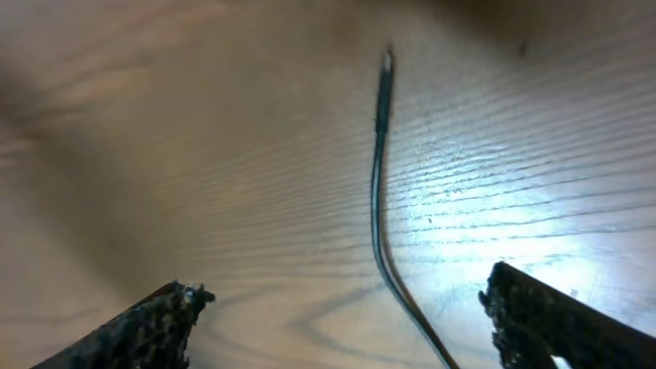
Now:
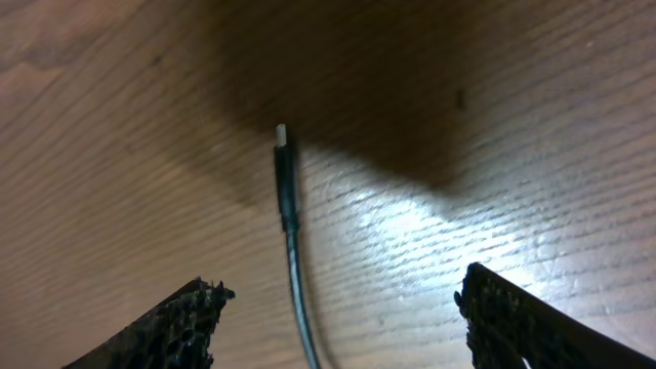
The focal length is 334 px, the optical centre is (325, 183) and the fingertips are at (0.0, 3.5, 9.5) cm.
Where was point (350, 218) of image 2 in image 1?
[422, 134]
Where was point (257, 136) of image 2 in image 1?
[368, 62]
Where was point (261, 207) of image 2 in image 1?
[359, 119]
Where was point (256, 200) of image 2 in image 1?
[356, 114]
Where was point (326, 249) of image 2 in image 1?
[399, 157]
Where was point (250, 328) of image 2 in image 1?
[328, 215]
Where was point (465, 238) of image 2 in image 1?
[507, 158]
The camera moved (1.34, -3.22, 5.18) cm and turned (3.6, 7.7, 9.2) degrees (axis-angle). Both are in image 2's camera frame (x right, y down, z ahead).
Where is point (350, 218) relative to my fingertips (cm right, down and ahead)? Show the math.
Match in image 1: (422, 134)
Lens distortion: small
Corrected for the turn = (422, 134) rotated by (-3.6, -7.7, -9.2) degrees = (367, 145)
Shift in y = 145 - 218 = -73 px
Pixels from centre = 145 - 183 = -38 px
Depth = (focal length * move down - pixels from centre * move ahead) / shift = (334 * (-3.22) - (-38) * 5.18) / (-73) = (-1075.48 - (-196.84)) / (-73) = -878.64 / (-73) = 12.0 cm
Right of the camera = (x - centre x) * depth / focal length = (350 - 325) * 12.0 / 334 = 0.9 cm
Down from the camera = (y - centre y) * depth / focal length = (218 - 183) * 12.0 / 334 = 1.3 cm
From the fingertips = (right, down, depth) - fingertips = (0.9, 1.3, 12.0) - (0.0, 3.5, 9.5) = (0.9, -2.2, 2.5) cm
Between the fingers? no
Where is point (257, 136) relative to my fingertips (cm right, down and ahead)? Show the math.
Match in image 1: (368, 62)
Lens distortion: small
Corrected for the turn = (368, 62) rotated by (-3.6, -7.7, -9.2) degrees = (305, 84)
Shift in y = 84 - 136 = -52 px
Pixels from centre = 84 - 183 = -99 px
Depth = (focal length * move down - pixels from centre * move ahead) / shift = (334 * (-3.22) - (-99) * 5.18) / (-52) = (-1075.48 - (-512.82)) / (-52) = -562.66 / (-52) = 10.8 cm
Right of the camera = (x - centre x) * depth / focal length = (257 - 325) * 10.8 / 334 = -2.2 cm
Down from the camera = (y - centre y) * depth / focal length = (136 - 183) * 10.8 / 334 = -1.5 cm
From the fingertips = (right, down, depth) - fingertips = (-2.2, -1.5, 10.8) - (0.0, 3.5, 9.5) = (-2.2, -5.0, 1.3) cm
Between the fingers? no
